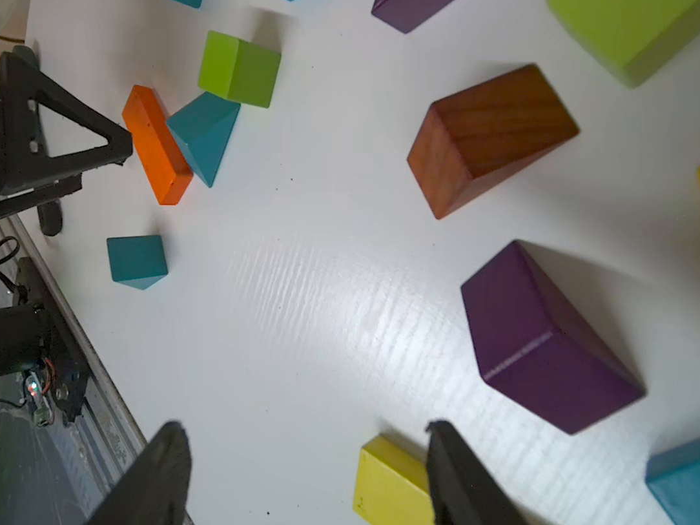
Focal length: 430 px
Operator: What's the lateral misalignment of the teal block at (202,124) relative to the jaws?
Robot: left 6.0 centimetres
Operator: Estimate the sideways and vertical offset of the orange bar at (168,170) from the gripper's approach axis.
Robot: left 9.2 centimetres, then down 2.5 centimetres
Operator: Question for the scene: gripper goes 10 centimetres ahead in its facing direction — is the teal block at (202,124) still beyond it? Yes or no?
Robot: yes
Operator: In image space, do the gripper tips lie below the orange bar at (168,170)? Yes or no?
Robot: yes
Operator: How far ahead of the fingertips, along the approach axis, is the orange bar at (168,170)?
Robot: 20.8 centimetres
